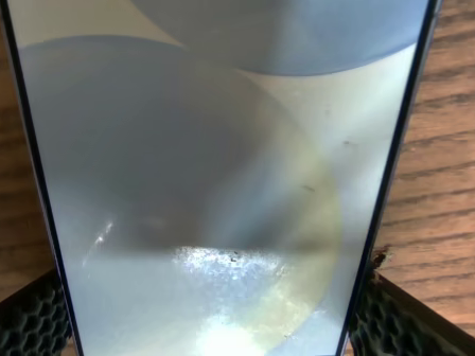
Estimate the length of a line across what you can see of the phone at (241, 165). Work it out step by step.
Real span: about 7.4 cm
Opposite edges: (34, 165), (393, 165)
Span in the image = 393 - 34 = 359 px
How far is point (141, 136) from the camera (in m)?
0.07
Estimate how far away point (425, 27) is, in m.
0.06
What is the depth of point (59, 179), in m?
0.07
